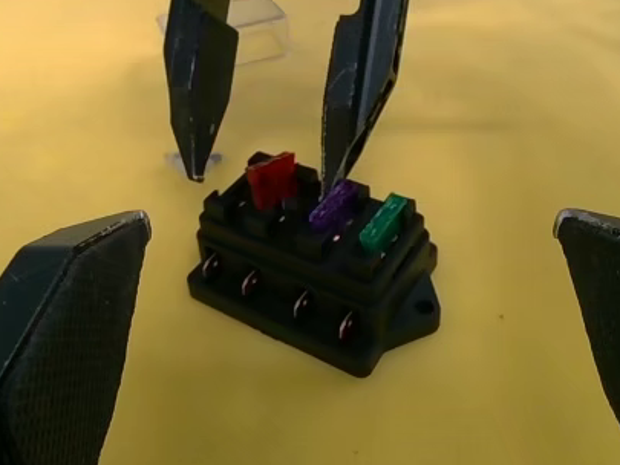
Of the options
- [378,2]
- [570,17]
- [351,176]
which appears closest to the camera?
[378,2]

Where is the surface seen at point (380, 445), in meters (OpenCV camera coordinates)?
(0.018, 0.055, 0.160)

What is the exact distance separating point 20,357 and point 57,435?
0.012 meters

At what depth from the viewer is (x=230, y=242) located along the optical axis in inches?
7.15

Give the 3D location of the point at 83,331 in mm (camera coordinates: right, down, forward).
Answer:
(-28, 12, 75)

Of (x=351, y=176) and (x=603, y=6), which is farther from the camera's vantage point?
(x=603, y=6)

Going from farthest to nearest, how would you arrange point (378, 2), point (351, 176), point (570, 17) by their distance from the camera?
point (570, 17) > point (351, 176) > point (378, 2)

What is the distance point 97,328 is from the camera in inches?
3.15

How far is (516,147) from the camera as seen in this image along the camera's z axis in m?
0.245

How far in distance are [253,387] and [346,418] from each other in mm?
29

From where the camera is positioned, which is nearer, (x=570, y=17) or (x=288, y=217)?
(x=288, y=217)

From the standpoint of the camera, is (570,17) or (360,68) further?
(570,17)

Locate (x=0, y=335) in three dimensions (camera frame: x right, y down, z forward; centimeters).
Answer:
(-3.3, 1.1, 6.3)

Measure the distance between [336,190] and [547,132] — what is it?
0.122m

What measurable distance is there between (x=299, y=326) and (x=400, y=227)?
1.59 inches

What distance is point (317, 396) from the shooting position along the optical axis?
6.82 inches

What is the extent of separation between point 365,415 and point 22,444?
0.118m

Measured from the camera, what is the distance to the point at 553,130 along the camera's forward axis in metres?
0.252

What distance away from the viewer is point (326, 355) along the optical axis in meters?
0.173

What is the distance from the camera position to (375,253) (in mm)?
164

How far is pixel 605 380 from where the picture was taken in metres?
0.093

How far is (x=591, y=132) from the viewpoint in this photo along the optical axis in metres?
0.249

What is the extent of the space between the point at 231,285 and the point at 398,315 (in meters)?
0.051
